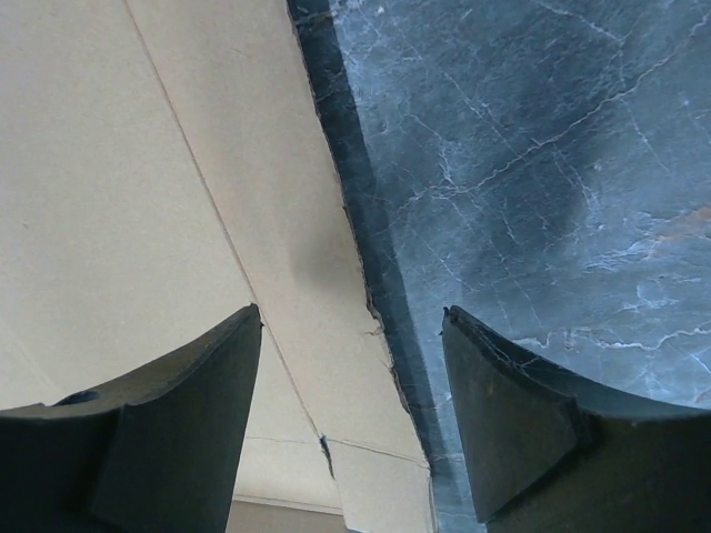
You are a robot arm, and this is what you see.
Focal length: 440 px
By what amount is the surface at x=346, y=414 deeper than the surface at x=653, y=364?

2.4 inches.

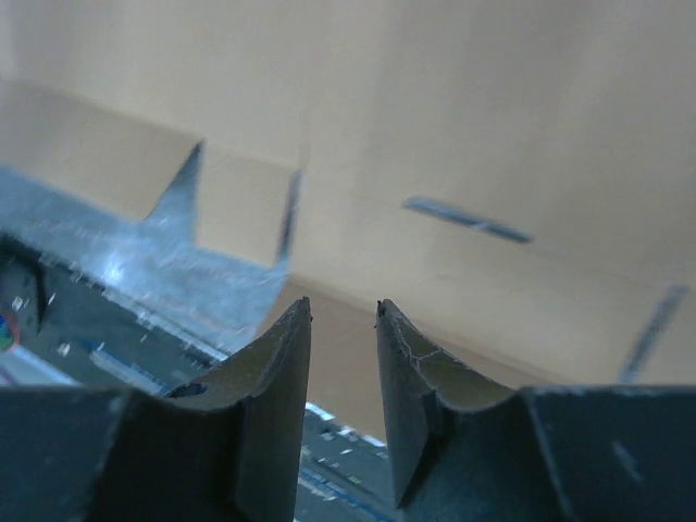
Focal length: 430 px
By what amount is the surface at x=190, y=317 deeper than the surface at x=193, y=400?

9.2 inches.

